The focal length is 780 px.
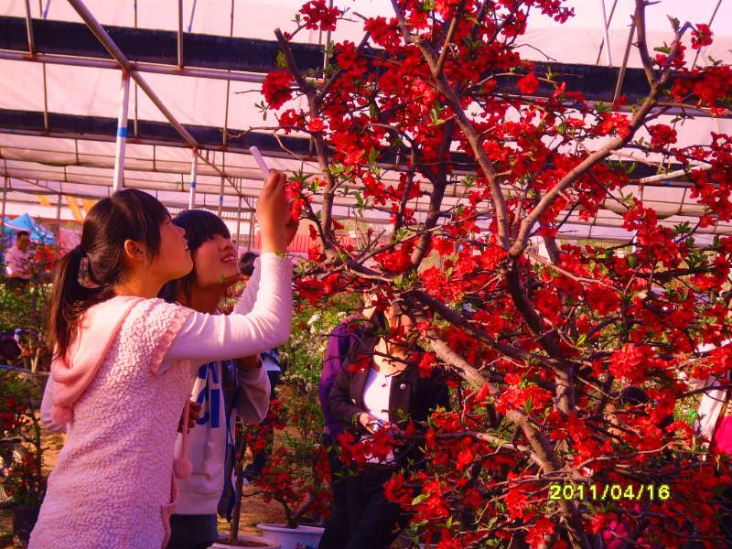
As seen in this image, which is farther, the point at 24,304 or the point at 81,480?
the point at 24,304

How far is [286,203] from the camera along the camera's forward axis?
5.67 ft

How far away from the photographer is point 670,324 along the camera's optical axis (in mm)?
2418

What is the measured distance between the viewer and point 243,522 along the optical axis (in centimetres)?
612

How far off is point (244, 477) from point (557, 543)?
2895 mm

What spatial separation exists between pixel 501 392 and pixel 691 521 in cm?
77

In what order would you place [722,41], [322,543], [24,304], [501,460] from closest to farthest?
[501,460] < [322,543] < [24,304] < [722,41]

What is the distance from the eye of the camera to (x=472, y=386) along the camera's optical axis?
264 centimetres

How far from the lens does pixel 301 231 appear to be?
31.2 meters

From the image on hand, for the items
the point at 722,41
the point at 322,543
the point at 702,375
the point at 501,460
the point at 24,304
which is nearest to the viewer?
the point at 702,375

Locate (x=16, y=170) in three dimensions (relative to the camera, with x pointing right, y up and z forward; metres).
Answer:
(-9.10, 2.71, 20.34)

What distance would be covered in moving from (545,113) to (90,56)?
6222 mm

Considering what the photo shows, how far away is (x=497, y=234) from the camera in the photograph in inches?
109

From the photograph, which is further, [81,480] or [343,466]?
[343,466]

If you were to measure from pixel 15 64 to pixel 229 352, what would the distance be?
11.1 meters

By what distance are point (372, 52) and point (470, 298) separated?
1.01 meters

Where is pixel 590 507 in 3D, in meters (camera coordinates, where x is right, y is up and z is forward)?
(0.68, -0.71, 2.37)

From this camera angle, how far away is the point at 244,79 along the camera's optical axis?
8273 millimetres

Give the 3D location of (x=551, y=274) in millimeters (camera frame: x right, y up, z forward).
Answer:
(577, 1, 2432)

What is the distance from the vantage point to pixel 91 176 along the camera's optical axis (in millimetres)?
20062

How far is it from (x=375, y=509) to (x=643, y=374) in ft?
4.80

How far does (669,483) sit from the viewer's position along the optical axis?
8.65 ft
